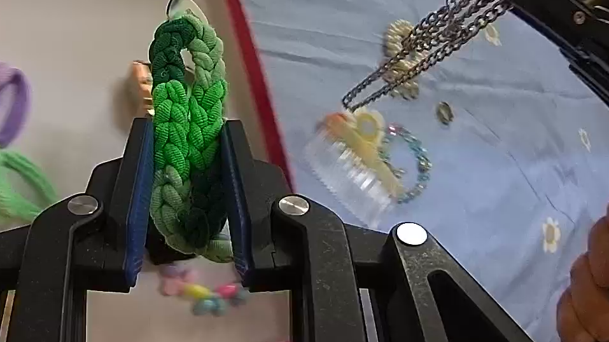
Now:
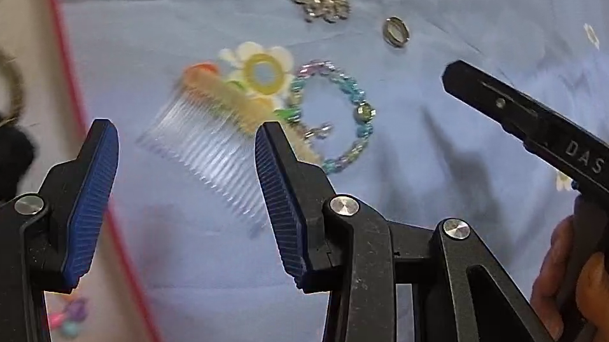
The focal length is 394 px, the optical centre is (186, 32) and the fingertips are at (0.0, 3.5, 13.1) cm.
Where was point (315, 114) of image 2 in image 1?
[396, 160]
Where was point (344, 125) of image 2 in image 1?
[412, 171]
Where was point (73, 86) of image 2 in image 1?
[273, 118]
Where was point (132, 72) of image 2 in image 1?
[289, 111]
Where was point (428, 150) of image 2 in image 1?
[456, 200]
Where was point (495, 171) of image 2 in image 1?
[498, 226]
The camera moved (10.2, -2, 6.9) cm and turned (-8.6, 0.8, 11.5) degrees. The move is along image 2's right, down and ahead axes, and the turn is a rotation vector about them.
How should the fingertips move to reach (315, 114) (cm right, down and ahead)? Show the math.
Match in image 1: (396, 160)
Lens distortion: too large to triangulate
Depth by eye ~ 21.4 cm
Right of the camera ~ 7.4 cm
Down from the camera ~ 4.7 cm
Offset = (right, down, depth) - fingertips = (7.4, 4.7, 21.4) - (0.0, 3.5, 13.1) = (7.4, 1.2, 8.3) cm
Between the fingers? no
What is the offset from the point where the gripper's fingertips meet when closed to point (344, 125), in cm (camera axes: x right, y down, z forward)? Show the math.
Match in image 1: (412, 171)
Lens distortion: too large to triangulate
Depth by eye ~ 21.4 cm
Right of the camera ~ 9.3 cm
Down from the camera ~ 5.5 cm
Offset = (right, down, depth) - fingertips = (9.3, 5.5, 21.4) - (0.0, 3.5, 13.1) = (9.3, 2.0, 8.3) cm
Between the fingers? no
